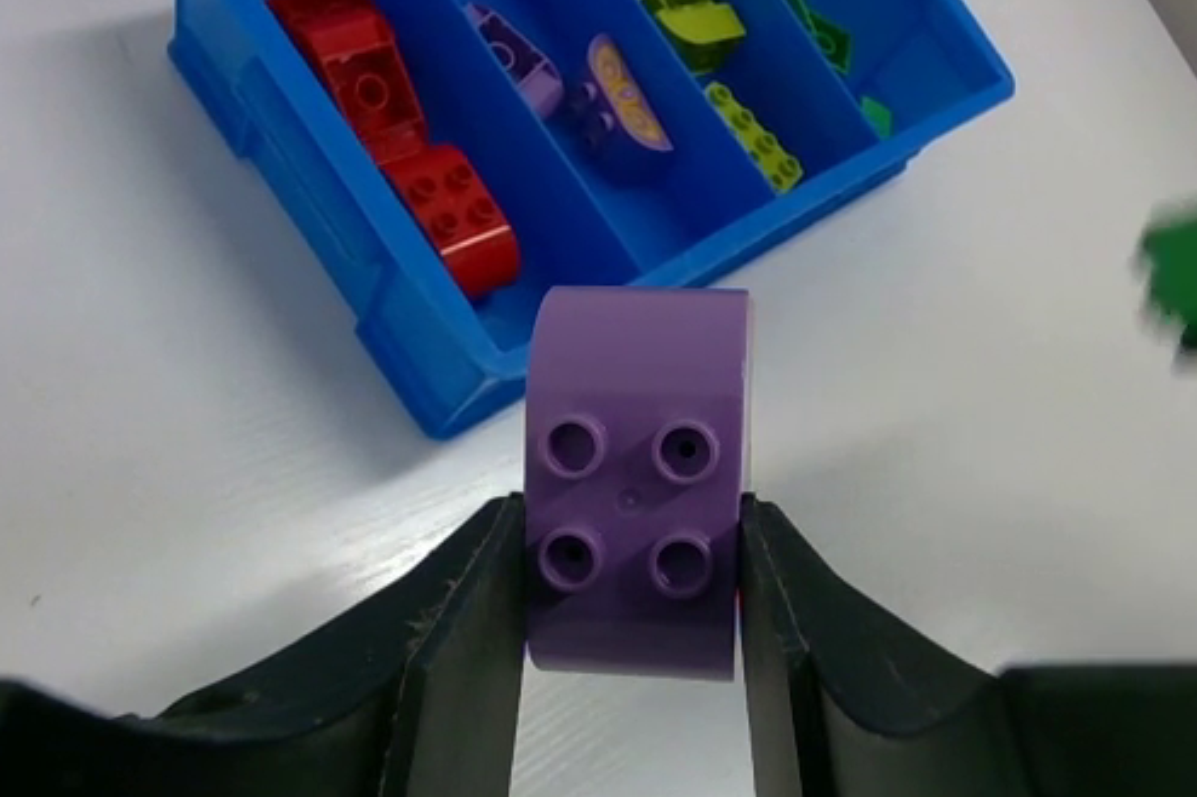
Q: gripper aperture needed for the purple brick located at [636, 379]?
(A) 2.1 inches
(B) 1.2 inches
A: B
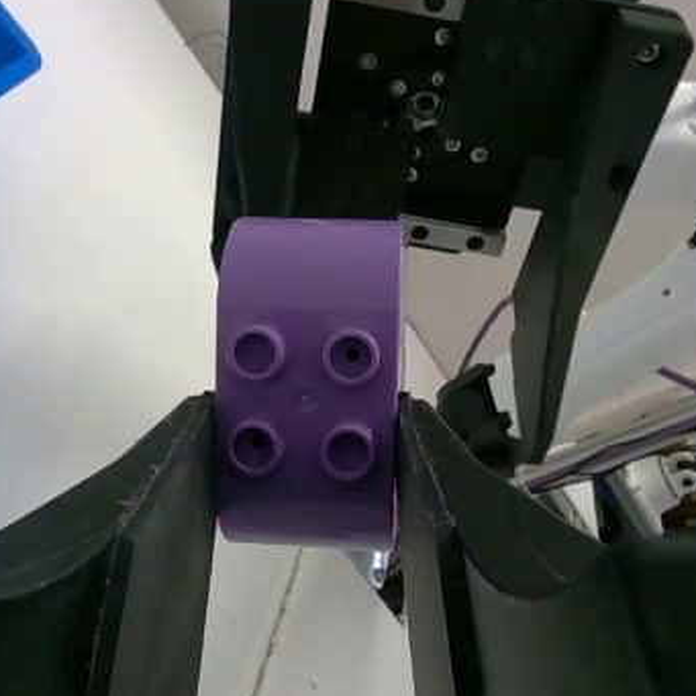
Q: gripper aperture needed for the purple rounded lego located at [309, 294]?
(A) 2.3 inches
(B) 1.2 inches
(C) 0.7 inches
(D) 0.3 inches
A: B
